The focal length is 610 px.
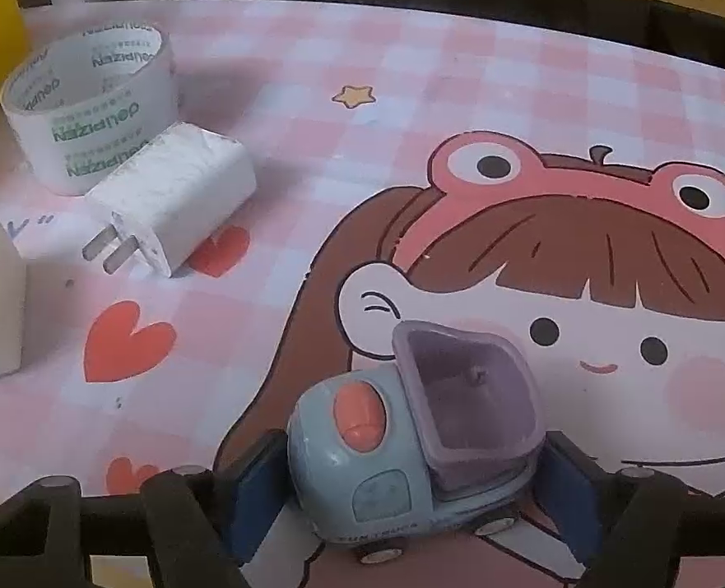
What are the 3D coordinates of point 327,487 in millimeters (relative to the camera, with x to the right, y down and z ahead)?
(-7, 36, 112)

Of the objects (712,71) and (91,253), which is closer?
(91,253)

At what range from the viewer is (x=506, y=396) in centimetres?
12.4

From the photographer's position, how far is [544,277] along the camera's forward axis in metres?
0.202

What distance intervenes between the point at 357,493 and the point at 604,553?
0.054 m

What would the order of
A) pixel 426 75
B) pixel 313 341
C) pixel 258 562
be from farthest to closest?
pixel 426 75, pixel 313 341, pixel 258 562

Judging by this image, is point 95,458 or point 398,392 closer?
point 398,392

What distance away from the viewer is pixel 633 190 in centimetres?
22.9

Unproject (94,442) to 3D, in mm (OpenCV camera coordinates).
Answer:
(-82, 44, 171)

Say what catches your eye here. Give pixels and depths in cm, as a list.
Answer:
- small blue toy truck (411, 459): 11.1 cm

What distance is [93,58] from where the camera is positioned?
0.273 metres

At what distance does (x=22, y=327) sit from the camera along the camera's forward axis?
200mm

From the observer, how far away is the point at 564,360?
180mm

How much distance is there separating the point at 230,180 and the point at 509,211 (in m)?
0.103

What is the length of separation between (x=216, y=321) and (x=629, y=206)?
0.161 m

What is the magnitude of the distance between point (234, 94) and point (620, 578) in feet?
0.908

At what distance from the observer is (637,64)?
0.975 feet

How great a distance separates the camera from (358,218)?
8.84 inches
